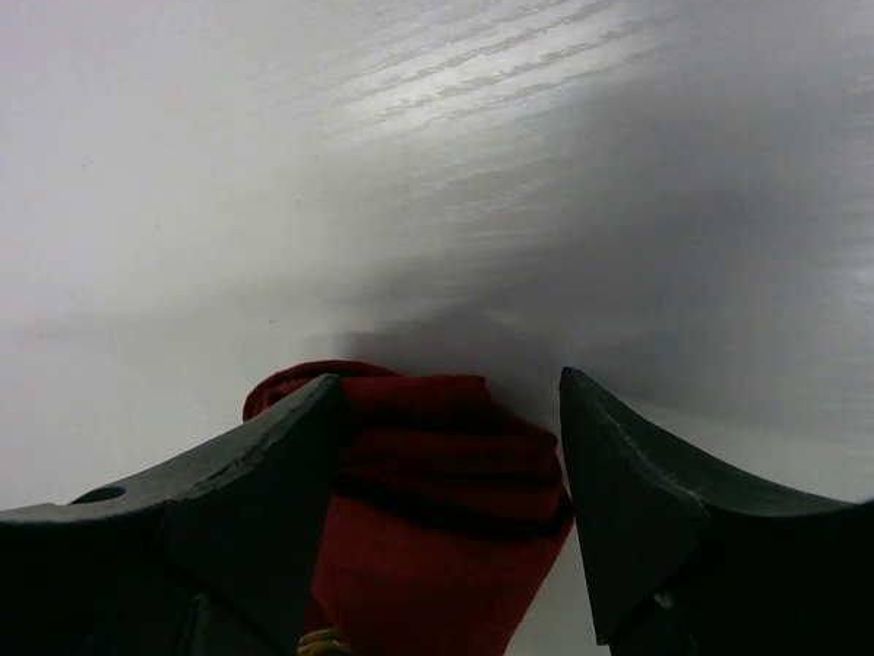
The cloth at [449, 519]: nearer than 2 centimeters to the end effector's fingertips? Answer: Nope.
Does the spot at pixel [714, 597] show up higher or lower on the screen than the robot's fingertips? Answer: Lower.
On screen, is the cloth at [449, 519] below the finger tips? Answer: Yep.
